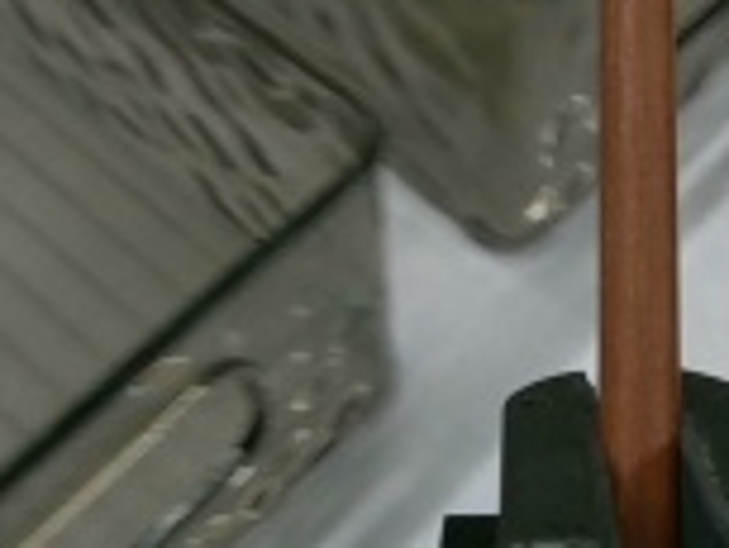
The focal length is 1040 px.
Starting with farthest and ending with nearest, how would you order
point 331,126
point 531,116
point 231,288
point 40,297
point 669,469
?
point 40,297, point 531,116, point 331,126, point 231,288, point 669,469

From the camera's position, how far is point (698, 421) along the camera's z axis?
0.088 m

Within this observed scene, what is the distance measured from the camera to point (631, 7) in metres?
0.099

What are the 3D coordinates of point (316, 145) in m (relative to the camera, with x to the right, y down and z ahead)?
(-0.007, -0.020, 0.167)

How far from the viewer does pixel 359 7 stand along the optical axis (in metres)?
0.197

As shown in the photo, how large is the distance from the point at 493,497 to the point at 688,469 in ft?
0.379

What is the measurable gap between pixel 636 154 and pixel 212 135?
0.391 ft

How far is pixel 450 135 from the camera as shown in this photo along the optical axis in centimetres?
20.4

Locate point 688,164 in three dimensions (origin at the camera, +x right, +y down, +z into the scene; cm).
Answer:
(7.4, -2.5, 23.3)

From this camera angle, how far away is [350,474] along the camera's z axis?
0.658 feet

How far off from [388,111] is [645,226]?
0.131m

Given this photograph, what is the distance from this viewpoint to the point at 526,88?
0.177m

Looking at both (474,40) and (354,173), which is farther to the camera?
(474,40)

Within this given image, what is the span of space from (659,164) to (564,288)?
0.415 ft

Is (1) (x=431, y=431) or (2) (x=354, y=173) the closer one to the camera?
(2) (x=354, y=173)

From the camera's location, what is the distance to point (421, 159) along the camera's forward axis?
0.221m

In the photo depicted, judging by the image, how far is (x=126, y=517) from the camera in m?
0.151

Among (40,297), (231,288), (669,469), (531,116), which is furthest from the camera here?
(40,297)

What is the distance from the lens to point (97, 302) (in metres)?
0.223

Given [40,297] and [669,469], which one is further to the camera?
[40,297]

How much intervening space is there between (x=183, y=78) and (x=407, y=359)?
0.068 m

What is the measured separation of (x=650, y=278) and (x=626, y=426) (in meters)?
0.013

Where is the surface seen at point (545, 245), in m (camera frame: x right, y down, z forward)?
(0.040, -0.006, 0.225)
